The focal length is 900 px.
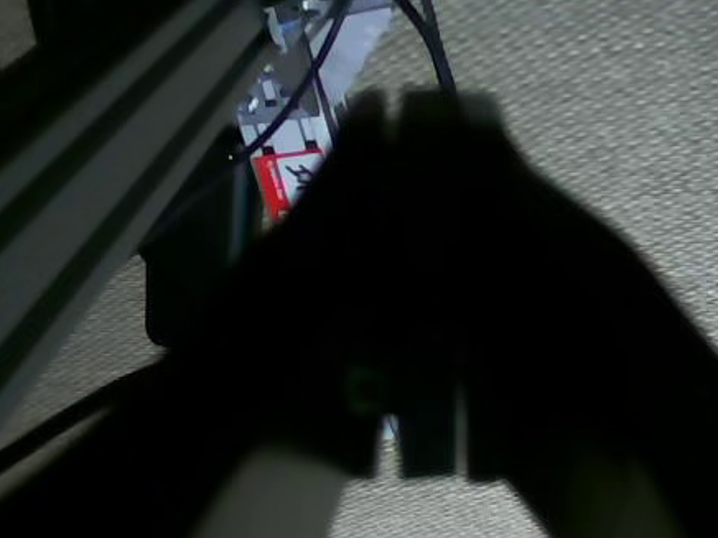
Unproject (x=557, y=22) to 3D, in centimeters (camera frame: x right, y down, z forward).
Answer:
(13.4, -16.6, 58.9)

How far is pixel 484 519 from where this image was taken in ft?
2.818

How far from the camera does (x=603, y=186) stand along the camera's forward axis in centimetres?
65.1

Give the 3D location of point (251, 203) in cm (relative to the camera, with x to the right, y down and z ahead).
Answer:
(-6.8, -4.4, 59.6)

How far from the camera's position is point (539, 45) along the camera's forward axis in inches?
23.62

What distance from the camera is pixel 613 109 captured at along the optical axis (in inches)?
24.26

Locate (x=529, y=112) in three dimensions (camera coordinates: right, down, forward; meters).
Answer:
(0.123, -0.112, 0.631)

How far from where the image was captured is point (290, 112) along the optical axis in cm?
56.6

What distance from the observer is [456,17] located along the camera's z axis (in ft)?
1.973

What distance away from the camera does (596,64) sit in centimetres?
60.0

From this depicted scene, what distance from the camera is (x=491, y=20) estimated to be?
59.8 cm

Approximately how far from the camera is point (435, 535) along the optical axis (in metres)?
0.878
